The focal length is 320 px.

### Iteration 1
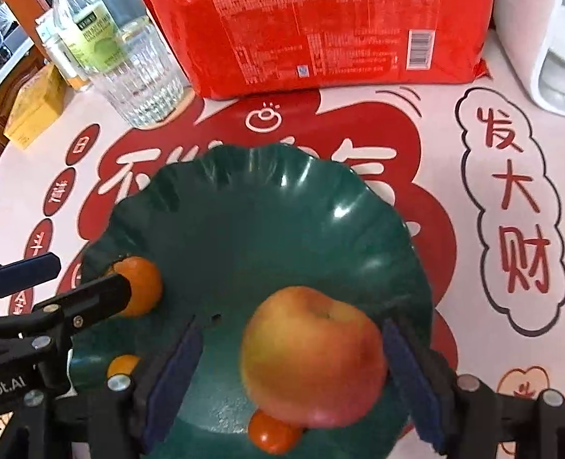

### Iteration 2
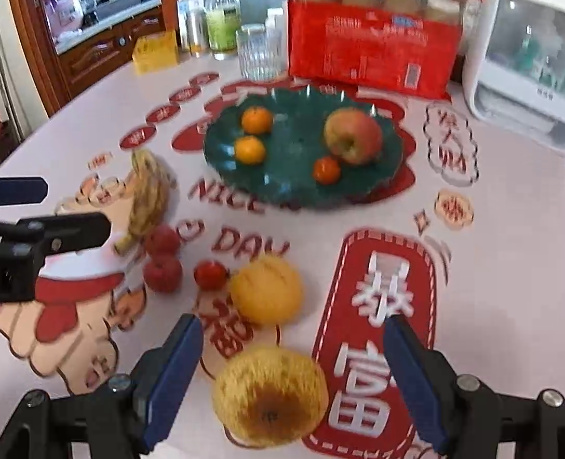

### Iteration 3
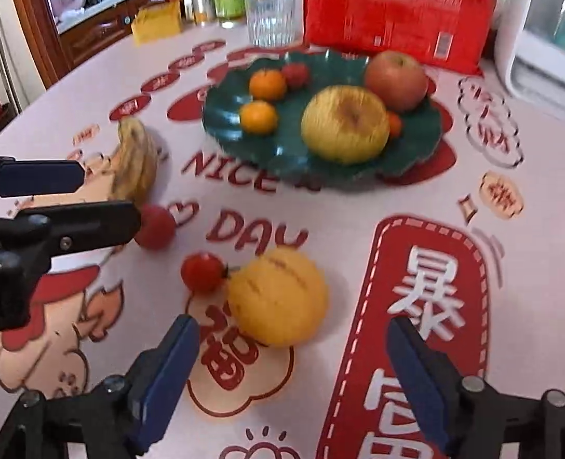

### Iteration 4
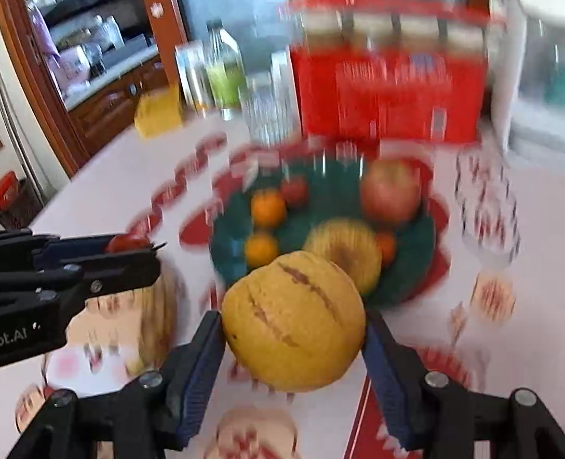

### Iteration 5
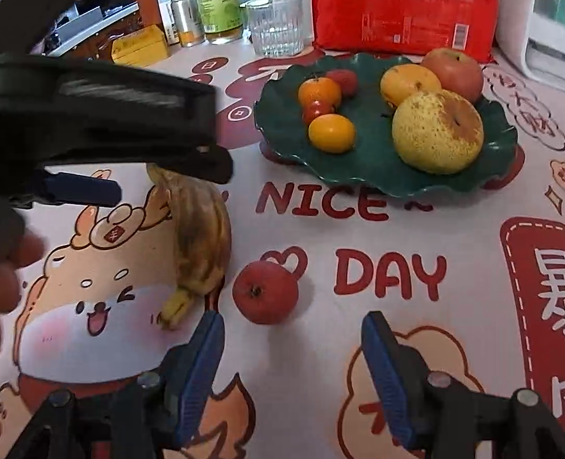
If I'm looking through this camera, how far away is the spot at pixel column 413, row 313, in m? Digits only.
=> 0.163
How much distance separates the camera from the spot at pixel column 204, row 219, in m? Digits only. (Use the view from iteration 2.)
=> 0.321
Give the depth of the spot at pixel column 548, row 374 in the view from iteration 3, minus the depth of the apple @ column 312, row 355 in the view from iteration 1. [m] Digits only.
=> 0.032
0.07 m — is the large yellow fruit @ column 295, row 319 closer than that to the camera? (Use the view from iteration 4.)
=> No.
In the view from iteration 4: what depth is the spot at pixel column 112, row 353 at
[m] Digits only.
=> 0.285
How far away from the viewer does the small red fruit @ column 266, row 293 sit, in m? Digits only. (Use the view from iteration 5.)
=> 0.153
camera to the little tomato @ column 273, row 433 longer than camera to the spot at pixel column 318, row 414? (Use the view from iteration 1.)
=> Yes.
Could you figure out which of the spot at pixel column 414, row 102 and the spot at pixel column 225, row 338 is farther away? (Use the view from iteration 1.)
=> spot at pixel column 414, row 102
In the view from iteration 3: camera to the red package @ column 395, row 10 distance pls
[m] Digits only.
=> 0.352
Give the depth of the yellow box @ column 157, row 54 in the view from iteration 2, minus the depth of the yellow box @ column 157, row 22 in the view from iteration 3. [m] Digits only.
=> 0.082
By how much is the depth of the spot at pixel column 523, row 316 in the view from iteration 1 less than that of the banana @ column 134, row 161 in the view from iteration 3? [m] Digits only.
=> 0.087
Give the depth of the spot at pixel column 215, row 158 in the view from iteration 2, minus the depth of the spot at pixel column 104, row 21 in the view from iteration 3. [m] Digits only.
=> -0.759
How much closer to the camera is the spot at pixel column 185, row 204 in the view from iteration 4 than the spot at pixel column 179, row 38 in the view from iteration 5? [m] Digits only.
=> 0.081
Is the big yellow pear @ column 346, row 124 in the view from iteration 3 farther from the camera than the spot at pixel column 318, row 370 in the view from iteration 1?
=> Yes.
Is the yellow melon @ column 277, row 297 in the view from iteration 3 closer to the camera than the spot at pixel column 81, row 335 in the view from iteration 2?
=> Yes.
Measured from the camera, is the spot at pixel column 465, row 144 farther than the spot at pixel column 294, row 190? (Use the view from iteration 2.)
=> Yes.
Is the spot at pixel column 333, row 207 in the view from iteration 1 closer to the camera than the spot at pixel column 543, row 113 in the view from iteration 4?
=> Yes.
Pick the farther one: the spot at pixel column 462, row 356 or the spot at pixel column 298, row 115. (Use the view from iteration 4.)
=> spot at pixel column 298, row 115
